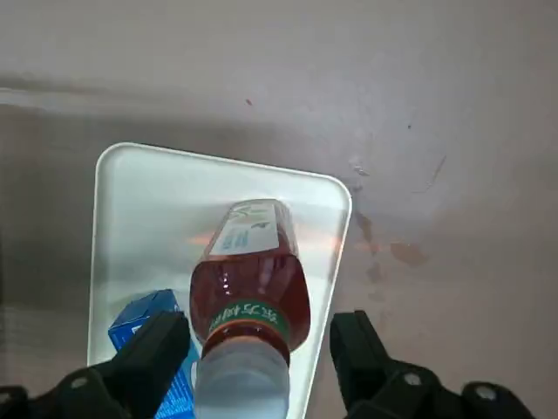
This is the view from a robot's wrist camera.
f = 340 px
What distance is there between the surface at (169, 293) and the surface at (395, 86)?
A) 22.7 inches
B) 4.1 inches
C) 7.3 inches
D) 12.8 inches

D

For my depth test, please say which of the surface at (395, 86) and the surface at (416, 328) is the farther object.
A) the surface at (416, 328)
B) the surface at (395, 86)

A

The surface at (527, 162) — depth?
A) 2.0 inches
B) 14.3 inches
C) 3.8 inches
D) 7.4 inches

B

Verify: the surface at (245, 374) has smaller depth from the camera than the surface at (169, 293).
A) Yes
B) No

A

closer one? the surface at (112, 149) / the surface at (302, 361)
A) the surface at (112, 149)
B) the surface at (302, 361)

A

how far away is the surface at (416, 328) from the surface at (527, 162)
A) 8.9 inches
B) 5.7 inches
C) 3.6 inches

A

